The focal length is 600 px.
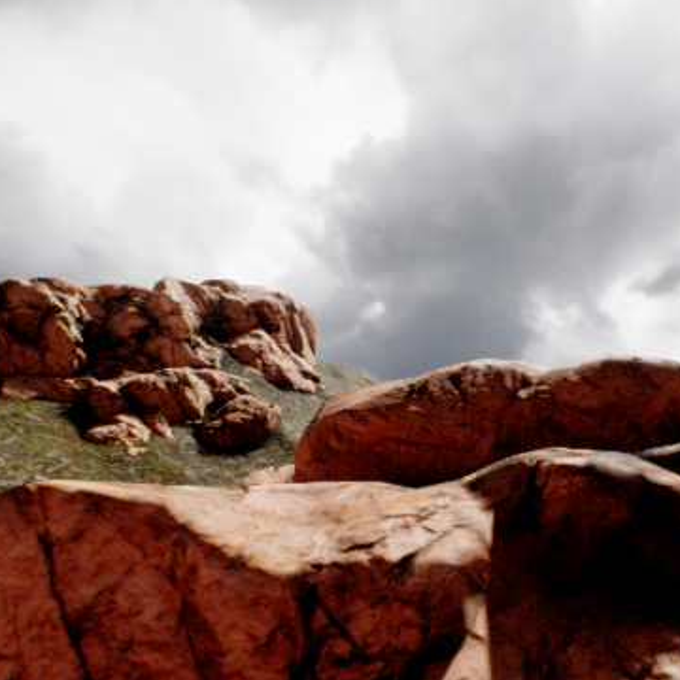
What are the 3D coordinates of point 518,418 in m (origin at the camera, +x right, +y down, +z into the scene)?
(7.36, 3.31, 23.98)

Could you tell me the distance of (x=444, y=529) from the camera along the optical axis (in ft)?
57.2

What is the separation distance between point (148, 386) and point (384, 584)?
53.9 m

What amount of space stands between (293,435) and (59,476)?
967 inches

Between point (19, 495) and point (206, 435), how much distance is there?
44566 mm

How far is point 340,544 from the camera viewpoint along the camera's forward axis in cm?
1748

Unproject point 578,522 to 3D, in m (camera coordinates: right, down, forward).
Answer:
(7.16, 5.49, 16.89)

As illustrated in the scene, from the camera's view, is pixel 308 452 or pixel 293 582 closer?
pixel 293 582

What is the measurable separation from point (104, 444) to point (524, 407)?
4533 centimetres

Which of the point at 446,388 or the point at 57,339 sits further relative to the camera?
the point at 57,339

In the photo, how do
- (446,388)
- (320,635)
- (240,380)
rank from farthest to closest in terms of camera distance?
1. (240,380)
2. (446,388)
3. (320,635)

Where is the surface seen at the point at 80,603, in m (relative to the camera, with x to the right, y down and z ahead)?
(-7.56, 7.82, 17.63)

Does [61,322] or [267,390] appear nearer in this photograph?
[61,322]

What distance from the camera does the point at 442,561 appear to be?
1559 cm

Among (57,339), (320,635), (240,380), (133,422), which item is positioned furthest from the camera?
(240,380)

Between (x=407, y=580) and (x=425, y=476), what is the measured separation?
994 centimetres

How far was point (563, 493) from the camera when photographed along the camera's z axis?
679 inches

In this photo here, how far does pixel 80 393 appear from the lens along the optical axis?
64.4 m

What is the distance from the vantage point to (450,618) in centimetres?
1441

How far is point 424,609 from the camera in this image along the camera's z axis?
48.2 feet

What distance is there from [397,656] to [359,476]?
40.6 ft

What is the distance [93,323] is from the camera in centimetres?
7670

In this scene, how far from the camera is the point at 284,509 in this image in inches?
782
